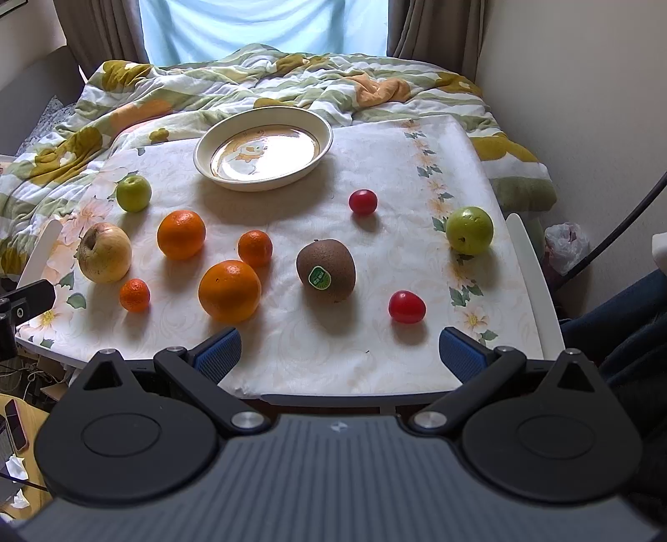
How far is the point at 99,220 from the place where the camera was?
363mm

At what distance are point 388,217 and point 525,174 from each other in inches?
16.77

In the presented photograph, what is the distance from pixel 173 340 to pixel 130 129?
0.890 metres

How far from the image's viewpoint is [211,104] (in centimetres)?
88.0

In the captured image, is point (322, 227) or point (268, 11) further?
point (268, 11)

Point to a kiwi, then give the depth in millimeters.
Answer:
(326, 270), 273 millimeters

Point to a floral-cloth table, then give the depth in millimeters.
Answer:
(342,367), 259 millimeters

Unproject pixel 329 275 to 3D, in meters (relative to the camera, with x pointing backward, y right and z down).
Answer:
(-0.272, -0.006, 0.017)

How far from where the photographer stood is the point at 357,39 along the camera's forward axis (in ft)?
4.381

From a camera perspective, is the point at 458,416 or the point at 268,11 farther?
the point at 268,11

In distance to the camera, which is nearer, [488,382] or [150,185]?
[488,382]

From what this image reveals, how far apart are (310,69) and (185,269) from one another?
3.403ft

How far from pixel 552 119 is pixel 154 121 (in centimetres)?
125.6

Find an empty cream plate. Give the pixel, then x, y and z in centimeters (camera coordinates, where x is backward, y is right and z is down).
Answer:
(264, 148), at (-43.7, -10.9, -16.0)

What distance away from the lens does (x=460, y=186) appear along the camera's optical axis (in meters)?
0.397

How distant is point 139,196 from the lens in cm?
35.1

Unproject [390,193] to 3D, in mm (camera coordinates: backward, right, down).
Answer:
(-388, 68, -80)

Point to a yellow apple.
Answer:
(104, 251)

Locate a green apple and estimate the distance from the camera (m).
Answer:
[134,193], 0.343 m

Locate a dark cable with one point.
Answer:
(617, 234)

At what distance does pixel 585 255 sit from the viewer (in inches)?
25.04

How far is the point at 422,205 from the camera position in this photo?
377 millimetres

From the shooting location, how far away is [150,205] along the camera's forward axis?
37.8 cm
